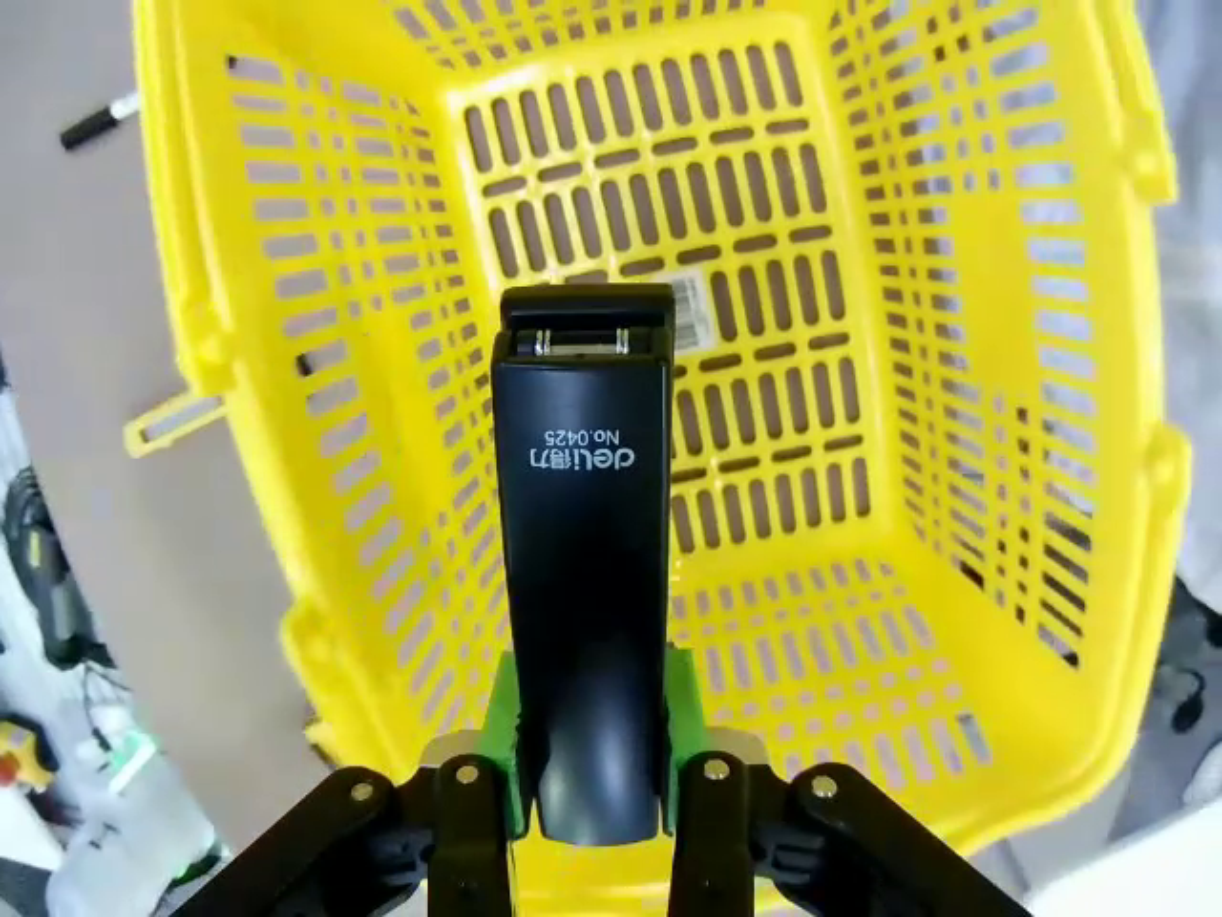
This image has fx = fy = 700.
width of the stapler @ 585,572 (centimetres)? 2.5 cm
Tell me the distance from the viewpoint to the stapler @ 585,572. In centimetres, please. 10.6 cm
